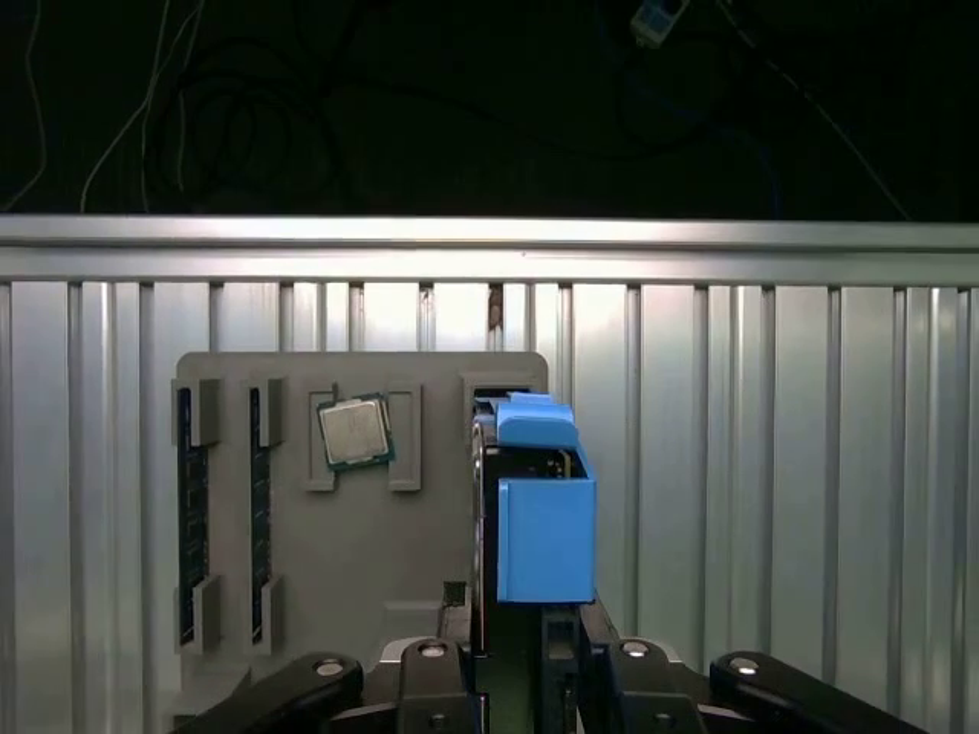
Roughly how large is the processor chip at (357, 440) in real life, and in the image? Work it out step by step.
Real size ≈ 3.6 cm
Edge pixels: (350, 400), (362, 466)
Size in pixels = √((362 − 350)² + (466 − 400)²) = 67 px
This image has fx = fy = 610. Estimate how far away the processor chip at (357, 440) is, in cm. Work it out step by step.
Depth = focal length × real size ÷ size in pixels = 610 × 3.6 ÷ 67 = 32.8 cm
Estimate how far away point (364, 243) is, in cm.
34.5
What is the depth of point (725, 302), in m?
0.352
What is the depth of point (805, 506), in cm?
35.5
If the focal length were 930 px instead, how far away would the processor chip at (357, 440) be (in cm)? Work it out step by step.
Depth = focal length × real size ÷ size in pixels = 930 × 3.6 ÷ 67 = 50.0 cm
